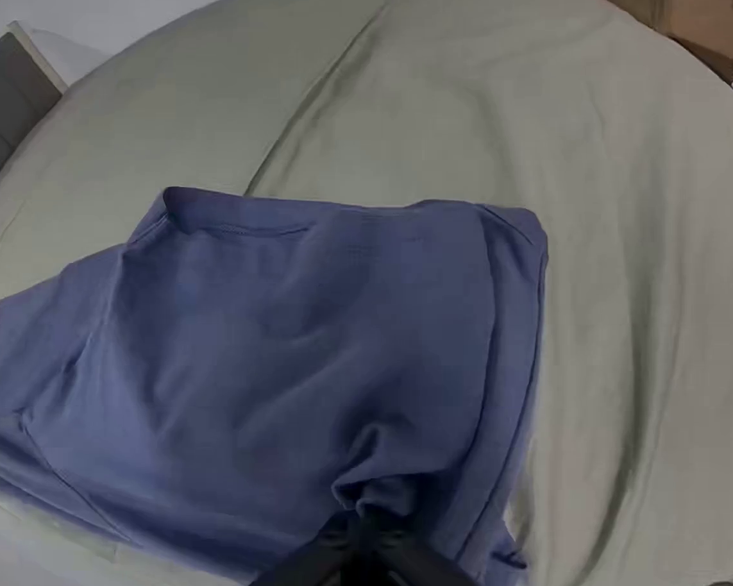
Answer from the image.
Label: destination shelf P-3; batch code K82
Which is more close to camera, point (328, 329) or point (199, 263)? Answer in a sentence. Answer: Between point (199, 263) and point (328, 329), the nearer to the camera turns out to be point (328, 329).
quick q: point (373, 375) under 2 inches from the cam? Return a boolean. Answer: false
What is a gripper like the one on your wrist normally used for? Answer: It is used for grasping and moving objects.
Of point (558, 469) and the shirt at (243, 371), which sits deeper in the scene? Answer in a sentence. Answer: Comparing how far point (558, 469) and the shirt at (243, 371) are from the camera, the farther is the shirt at (243, 371).
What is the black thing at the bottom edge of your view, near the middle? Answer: Your gripper
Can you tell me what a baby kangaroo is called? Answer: A baby kangaroo is called a joey.
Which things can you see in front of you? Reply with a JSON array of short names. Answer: ["blue garment", "pale sheet-like fabric", "black gripper", "brown object in the top right corner", "dark grey panel in the top left corner"]
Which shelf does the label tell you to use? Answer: Shelf P-3
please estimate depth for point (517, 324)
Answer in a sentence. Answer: The camera depth at point (517, 324) is 5.3 inches.
